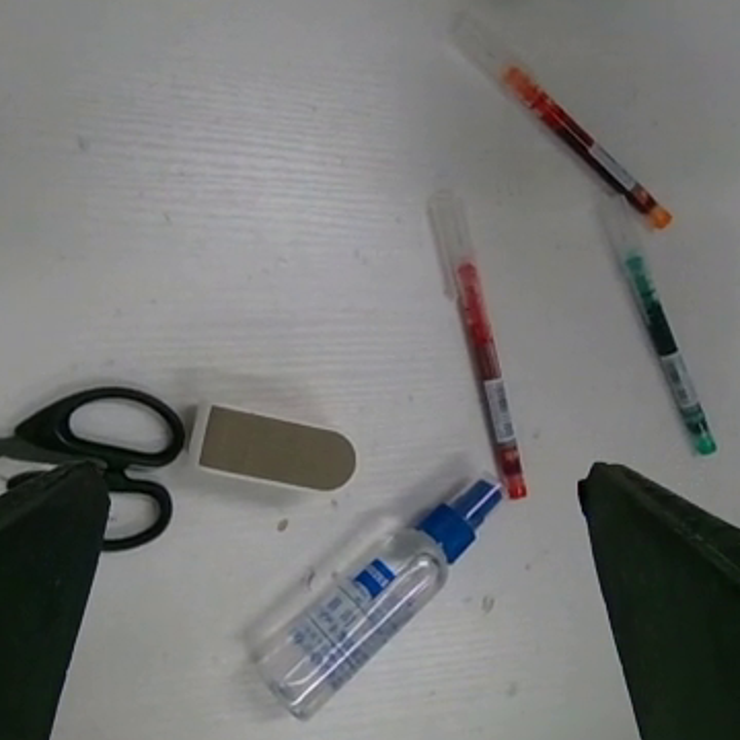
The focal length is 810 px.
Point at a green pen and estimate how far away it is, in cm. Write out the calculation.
Position in the image: (619, 225)
Edges: (611, 201), (711, 454)
Apparent size = √((711 - 611)² + (454 - 201)²) = 272 px
True size ≈ 14.0 cm
Distance from the camera = focal length · true size / apparent size = 810 · 14.0 / 272 = 41.7 cm
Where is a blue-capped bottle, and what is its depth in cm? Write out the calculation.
Position in the image: (309, 658)
Edges: (274, 691), (495, 485)
Apparent size = √((495 - 274)² + (691 - 485)²) = 302 px
True size ≈ 12.7 cm
Distance from the camera = focal length · true size / apparent size = 810 · 12.7 / 302 = 34.1 cm
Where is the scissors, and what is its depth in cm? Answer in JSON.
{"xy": [48, 442], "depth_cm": 30.4}
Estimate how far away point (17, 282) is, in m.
0.303
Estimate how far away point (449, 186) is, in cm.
36.4
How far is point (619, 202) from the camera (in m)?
0.396
